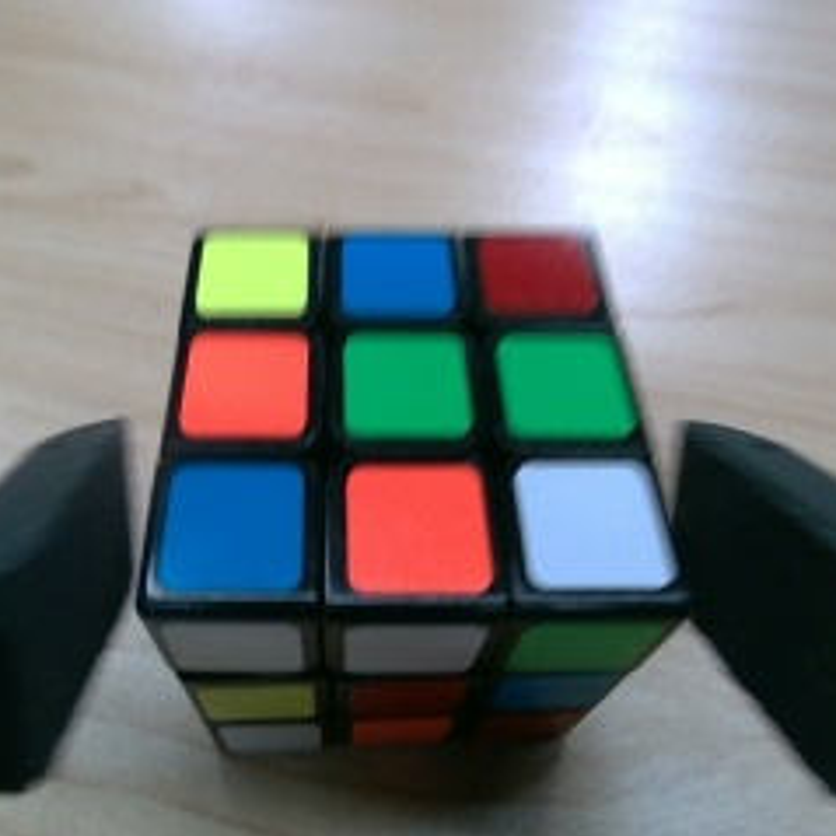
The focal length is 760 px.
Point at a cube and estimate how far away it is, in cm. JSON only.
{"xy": [411, 473], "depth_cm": 7.3}
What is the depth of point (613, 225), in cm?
19.2
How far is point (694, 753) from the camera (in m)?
0.12
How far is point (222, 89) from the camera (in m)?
0.23
